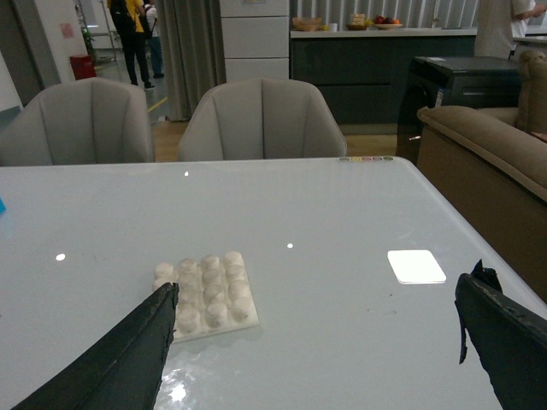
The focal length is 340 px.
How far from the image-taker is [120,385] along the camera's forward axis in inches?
2.80

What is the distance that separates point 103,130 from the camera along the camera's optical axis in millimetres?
1005

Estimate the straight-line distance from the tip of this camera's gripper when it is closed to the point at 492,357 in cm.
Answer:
5.2

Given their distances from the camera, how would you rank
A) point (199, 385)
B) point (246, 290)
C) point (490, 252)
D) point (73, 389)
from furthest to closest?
point (490, 252) → point (246, 290) → point (199, 385) → point (73, 389)

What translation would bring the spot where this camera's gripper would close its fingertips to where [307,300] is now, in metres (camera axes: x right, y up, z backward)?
(0.037, -0.100, -0.357)

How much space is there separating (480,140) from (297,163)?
32.53 inches

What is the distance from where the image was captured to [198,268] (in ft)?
1.664

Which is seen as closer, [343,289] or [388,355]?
[388,355]

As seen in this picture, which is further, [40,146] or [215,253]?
[40,146]

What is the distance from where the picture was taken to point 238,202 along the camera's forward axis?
2.282 ft

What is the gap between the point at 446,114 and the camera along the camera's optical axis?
4.950 ft

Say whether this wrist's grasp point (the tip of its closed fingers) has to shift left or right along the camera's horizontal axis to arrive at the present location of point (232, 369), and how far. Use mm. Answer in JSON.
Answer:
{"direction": "left", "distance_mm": 53}

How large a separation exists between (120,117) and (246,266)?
710 mm

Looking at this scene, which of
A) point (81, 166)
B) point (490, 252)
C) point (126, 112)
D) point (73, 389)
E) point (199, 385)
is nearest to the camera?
point (73, 389)

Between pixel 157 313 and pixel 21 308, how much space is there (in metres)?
0.463

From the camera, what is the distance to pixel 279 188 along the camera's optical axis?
0.750 m

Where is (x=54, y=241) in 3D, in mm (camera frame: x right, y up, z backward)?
(-375, -55, -576)

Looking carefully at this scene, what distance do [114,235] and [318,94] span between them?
0.698 metres

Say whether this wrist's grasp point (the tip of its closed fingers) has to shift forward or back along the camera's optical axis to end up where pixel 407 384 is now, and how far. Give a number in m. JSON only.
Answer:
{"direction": "forward", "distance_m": 0.253}

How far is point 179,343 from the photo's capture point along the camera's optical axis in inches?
15.56

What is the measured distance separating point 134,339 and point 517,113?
1957 mm

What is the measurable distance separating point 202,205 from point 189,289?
0.251 m

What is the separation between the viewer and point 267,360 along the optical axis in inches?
14.91

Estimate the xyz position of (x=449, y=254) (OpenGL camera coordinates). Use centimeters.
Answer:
(28.1, -7.2, -54.2)

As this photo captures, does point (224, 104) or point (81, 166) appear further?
point (224, 104)

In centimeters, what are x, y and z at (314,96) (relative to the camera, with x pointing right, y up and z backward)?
(12.0, 33.0, -99.8)

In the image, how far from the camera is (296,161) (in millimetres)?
869
